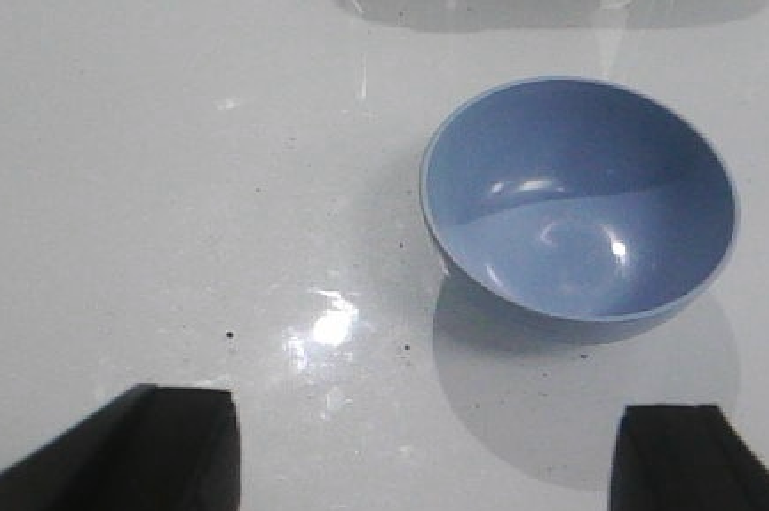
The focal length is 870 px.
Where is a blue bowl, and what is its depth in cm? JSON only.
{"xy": [574, 197], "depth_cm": 43.2}
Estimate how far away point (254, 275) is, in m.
0.403
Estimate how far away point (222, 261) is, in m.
0.407
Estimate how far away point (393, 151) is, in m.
0.453
